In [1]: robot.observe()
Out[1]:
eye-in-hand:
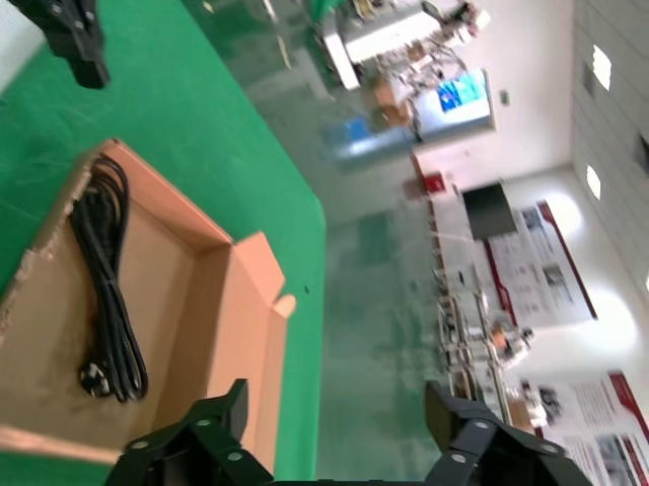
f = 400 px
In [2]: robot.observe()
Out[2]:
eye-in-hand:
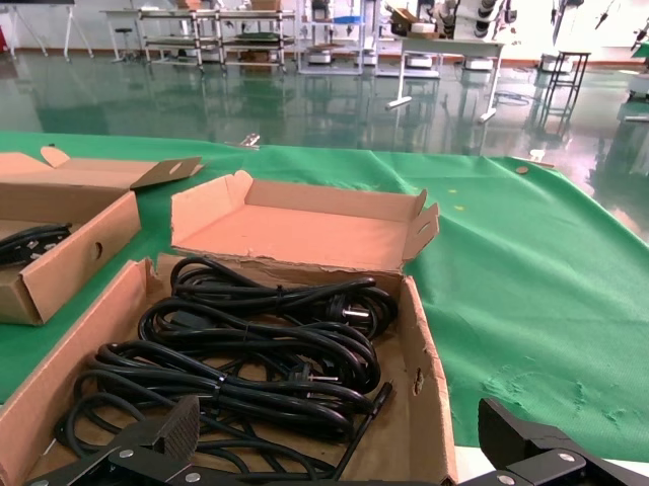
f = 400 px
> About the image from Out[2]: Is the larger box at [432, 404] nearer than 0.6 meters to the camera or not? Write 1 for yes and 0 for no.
1
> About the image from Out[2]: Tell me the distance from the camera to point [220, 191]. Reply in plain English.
The distance from the camera to point [220, 191] is 0.51 meters.
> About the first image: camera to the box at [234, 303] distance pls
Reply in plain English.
The box at [234, 303] has a depth from the camera of 0.52 meters.
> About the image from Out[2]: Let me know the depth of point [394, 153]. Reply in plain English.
From the look of it, point [394, 153] is 0.73 meters from the camera.
